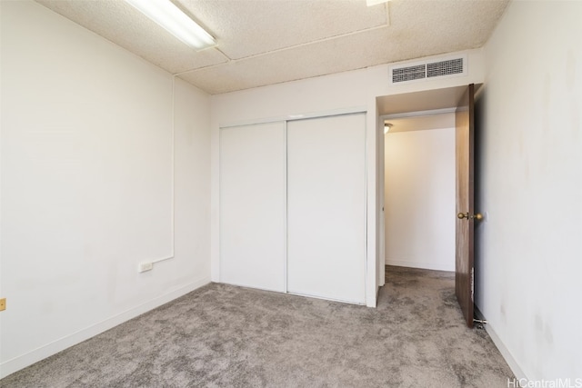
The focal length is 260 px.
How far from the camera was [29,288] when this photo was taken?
1.83 metres

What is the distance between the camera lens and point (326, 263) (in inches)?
120

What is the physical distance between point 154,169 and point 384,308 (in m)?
2.83

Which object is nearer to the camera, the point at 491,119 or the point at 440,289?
the point at 491,119

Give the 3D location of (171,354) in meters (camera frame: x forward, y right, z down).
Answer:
(1.95, -0.89, 1.20)

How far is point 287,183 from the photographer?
127 inches

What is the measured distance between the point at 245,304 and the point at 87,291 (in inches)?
56.4

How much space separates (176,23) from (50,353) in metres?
2.66

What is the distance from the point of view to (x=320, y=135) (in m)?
3.06

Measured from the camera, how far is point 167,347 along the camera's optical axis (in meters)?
2.04

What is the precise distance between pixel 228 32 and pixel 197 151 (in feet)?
5.19

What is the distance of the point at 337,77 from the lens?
2.93m

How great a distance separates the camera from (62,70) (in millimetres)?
2010

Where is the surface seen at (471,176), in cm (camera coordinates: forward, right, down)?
(226, 157, -15)

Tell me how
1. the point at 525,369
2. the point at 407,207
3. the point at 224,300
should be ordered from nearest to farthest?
the point at 525,369 < the point at 224,300 < the point at 407,207

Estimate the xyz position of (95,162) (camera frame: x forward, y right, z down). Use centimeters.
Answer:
(223, -168, -27)

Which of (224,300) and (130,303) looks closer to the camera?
(130,303)

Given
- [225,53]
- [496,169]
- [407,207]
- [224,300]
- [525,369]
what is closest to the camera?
[525,369]

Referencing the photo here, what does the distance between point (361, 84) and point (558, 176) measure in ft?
6.49

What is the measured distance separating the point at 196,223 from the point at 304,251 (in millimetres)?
1421

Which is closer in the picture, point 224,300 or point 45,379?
point 45,379

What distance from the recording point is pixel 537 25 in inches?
58.0

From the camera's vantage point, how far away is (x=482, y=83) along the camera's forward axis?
239cm
